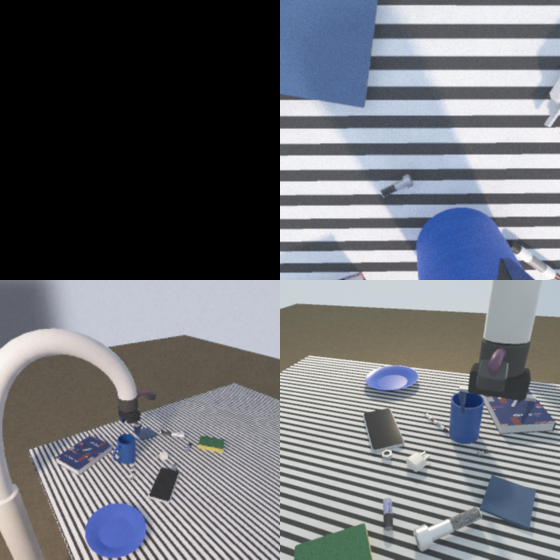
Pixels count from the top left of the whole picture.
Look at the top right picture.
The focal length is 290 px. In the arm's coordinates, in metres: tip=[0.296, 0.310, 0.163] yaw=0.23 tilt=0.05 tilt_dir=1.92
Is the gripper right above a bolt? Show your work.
Bolt: pixel (397, 186)
Spot straight below the gripper: (391, 190)
Error right in the picture ≈ 0.005 m
Error up in the picture ≈ 0.006 m
Picture right, in the arm's axes = (cos(yaw), sin(yaw)) = (cos(0.23), sin(0.23)) = (0.974, 0.228)
Picture up, in the arm's axes = (-sin(yaw), cos(yaw)) = (-0.228, 0.974)
Move = error right × picture right + error up × picture up = 0.005 × (0.974, 0.228) + 0.006 × (-0.228, 0.974) = (0.004, 0.007) m
Goal = tip + move = (0.296, 0.310) + (0.004, 0.007) = (0.300, 0.317) m
Distance to move = √(0.004² + 0.007²) = 0.008 m
Lined up (within 0.02 m)? 0.008 < 0.02, so yes
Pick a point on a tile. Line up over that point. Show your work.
Tile: pixel (310, 42)
Spot straight below the gripper: (391, 190)
Error right in the picture ≈ -0.050 m
Error up in the picture ≈ 0.100 m
Picture right, in the arm's axes = (cos(yaw), sin(yaw)) = (cos(0.23), sin(0.23)) = (0.974, 0.228)
Picture up, in the arm's axes = (-sin(yaw), cos(yaw)) = (-0.228, 0.974)
Move = error right × picture right + error up × picture up = -0.050 × (0.974, 0.228) + 0.100 × (-0.228, 0.974) = (-0.072, 0.086) m
Goal = tip + move = (0.296, 0.310) + (-0.072, 0.086) = (0.224, 0.396) m
Distance to move = √((-0.072)² + 0.086²) = 0.112 m
Lined up to begin with (within 0.02 m)? 0.112 ≥ 0.02, so no
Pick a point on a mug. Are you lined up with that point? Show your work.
Mug: pixel (461, 273)
Spot straight below the gripper: (391, 190)
Error right in the picture ≈ 0.040 m
Error up in the picture ≈ -0.015 m
Picture right, in the arm's axes = (cos(yaw), sin(yaw)) = (cos(0.23), sin(0.23)) = (0.974, 0.228)
Picture up, in the arm's axes = (-sin(yaw), cos(yaw)) = (-0.228, 0.974)
Move = error right × picture right + error up × picture up = 0.040 × (0.974, 0.228) + (-0.015) × (-0.228, 0.974) = (0.042, -0.005) m
Goal = tip + move = (0.296, 0.310) + (0.042, -0.005) = (0.338, 0.305) m
Distance to move = √(0.042² + (-0.005)²) = 0.042 m
Lined up (within 0.02 m)? 0.042 ≥ 0.02, so no
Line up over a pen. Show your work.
Pen: pixel (548, 271)
Spot straight below the gripper: (391, 190)
Error right in the picture ≈ 0.121 m
Error up in the picture ≈ -0.063 m
Picture right, in the arm's axes = (cos(yaw), sin(yaw)) = (cos(0.23), sin(0.23)) = (0.974, 0.228)
Picture up, in the arm's axes = (-sin(yaw), cos(yaw)) = (-0.228, 0.974)
Move = error right × picture right + error up × picture up = 0.121 × (0.974, 0.228) + (-0.063) × (-0.228, 0.974) = (0.132, -0.034) m
Goal = tip + move = (0.296, 0.310) + (0.132, -0.034) = (0.428, 0.276) m
Distance to move = √(0.132² + (-0.034)²) = 0.136 m
Lined up to begin with (within 0.02 m)? 0.136 ≥ 0.02, so no
